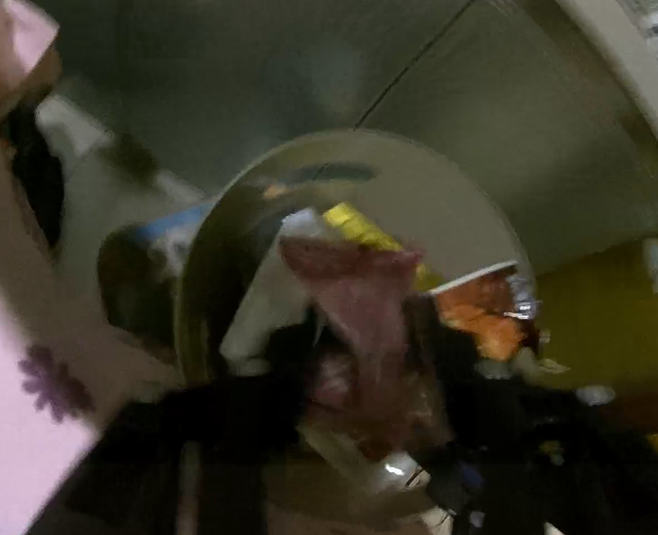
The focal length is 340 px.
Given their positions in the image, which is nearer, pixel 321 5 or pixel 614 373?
pixel 321 5

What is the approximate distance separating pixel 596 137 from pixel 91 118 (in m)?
0.878

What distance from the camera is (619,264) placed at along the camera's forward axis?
14.01 inches

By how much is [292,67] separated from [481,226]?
25.3cm

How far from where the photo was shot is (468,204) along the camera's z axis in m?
0.207

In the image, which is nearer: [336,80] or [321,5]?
[321,5]

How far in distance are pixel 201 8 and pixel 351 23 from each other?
176 millimetres

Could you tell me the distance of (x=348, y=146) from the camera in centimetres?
18.7

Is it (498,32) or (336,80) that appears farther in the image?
(336,80)

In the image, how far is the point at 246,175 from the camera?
14.8 cm

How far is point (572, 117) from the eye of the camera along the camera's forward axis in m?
0.237

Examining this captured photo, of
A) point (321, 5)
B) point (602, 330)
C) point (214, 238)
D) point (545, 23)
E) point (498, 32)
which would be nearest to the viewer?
point (214, 238)

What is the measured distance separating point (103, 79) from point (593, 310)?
2.832 feet

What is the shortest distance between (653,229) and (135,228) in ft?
2.038

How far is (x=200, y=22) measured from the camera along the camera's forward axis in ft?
0.961

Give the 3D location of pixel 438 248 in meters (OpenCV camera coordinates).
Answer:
(0.077, -0.012, 0.232)

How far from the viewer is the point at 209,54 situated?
0.333 metres

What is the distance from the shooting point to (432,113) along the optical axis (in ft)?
0.999

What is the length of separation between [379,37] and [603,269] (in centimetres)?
43.3

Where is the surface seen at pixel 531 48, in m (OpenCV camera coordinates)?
(0.163, -0.177, 0.202)

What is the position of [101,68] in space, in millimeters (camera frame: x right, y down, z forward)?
(-400, -310, 411)

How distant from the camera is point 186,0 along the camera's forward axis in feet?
0.885

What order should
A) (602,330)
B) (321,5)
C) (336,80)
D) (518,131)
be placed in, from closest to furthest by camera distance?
(321,5), (518,131), (336,80), (602,330)
